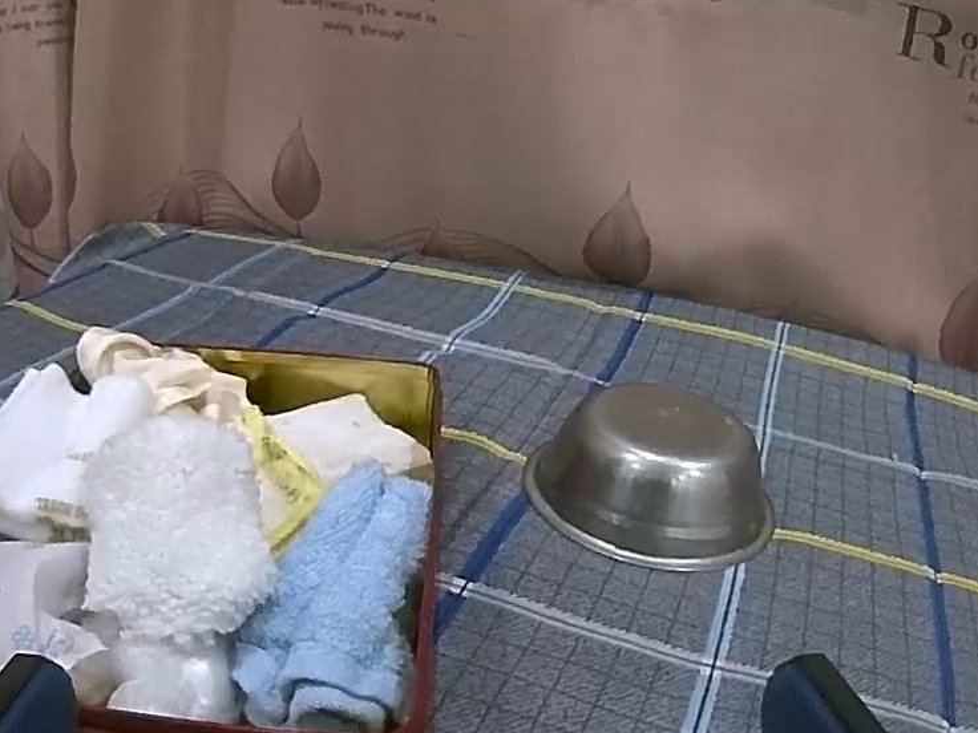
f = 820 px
Question: Is it false that the light blue towel seen at (x=339, y=606) sits left of the photo's centre?
Answer: no

Question: Which way does the fluffy white towel seen at (x=173, y=526) travel if it's shoved outward, away from the photo's middle, right or left?
Answer: left

Question: Sliding the fluffy white towel seen at (x=173, y=526) straight sideways out of the frame, which way is the longer trip, left or right?
Answer: right

